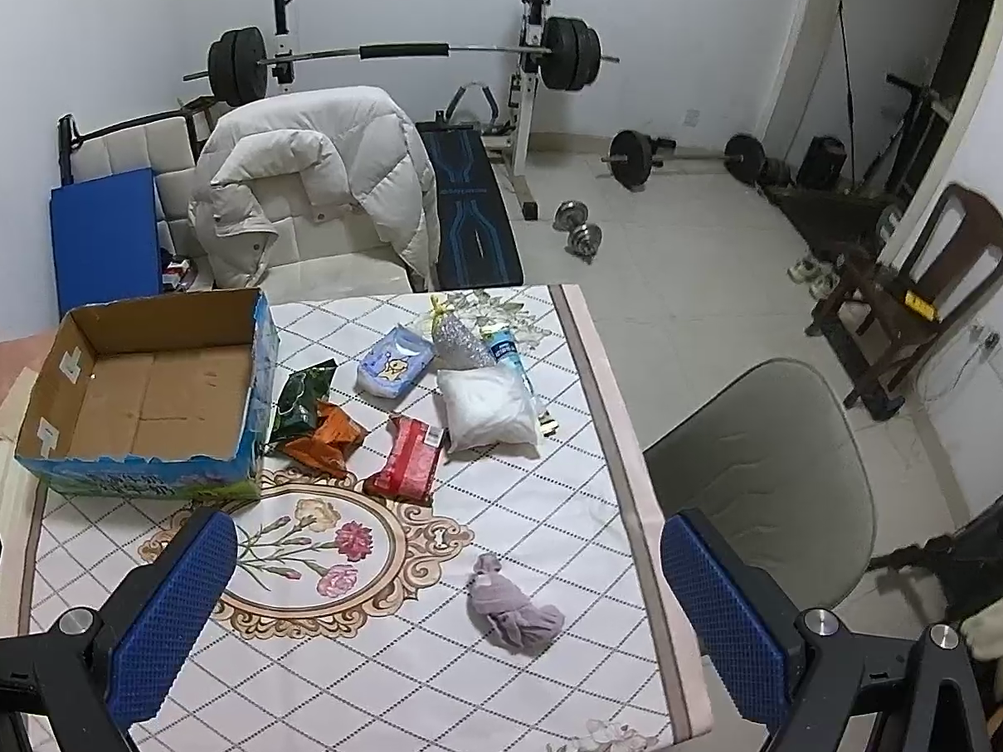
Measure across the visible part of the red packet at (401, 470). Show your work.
True size ≈ 10.2 cm
Edge pixels: (395, 501), (412, 418)
Size in the image = √((412 - 395)² + (501 - 418)²) = 85 px
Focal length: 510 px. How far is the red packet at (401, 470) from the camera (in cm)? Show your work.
Distance = focal length · true size / size in the image = 510 · 10.2 / 85 = 61.2 cm
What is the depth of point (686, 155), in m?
2.528
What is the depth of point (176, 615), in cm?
8.4
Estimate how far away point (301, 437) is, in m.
0.587
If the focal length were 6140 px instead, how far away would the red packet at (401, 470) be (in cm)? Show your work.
Distance = focal length · true size / size in the image = 6140 · 10.2 / 85 = 736.8 cm
